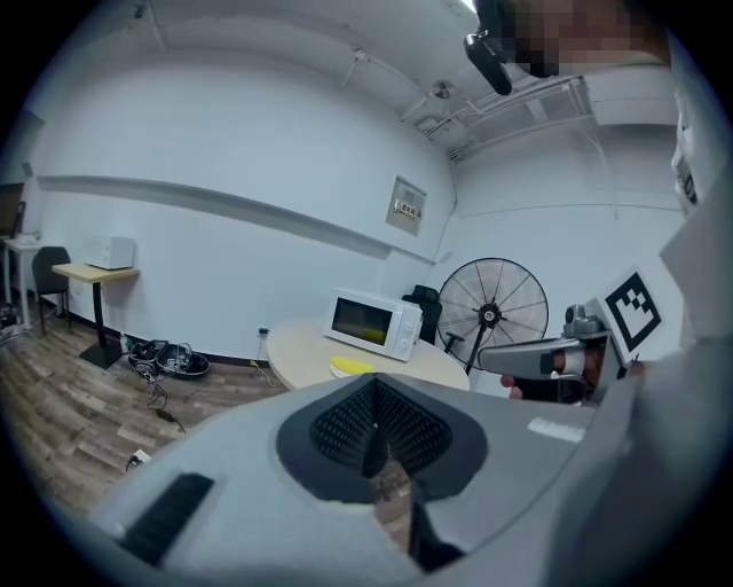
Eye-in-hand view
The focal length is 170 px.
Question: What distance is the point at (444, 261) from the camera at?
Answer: 2022 mm.

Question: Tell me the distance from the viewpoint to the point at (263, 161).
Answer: 1074 mm.

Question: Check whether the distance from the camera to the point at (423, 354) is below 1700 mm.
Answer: Yes.

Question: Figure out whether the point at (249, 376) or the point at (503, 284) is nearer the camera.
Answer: The point at (503, 284).

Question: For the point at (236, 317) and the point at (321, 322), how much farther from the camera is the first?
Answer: 247 mm.

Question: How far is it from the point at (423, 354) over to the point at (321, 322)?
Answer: 641 mm.

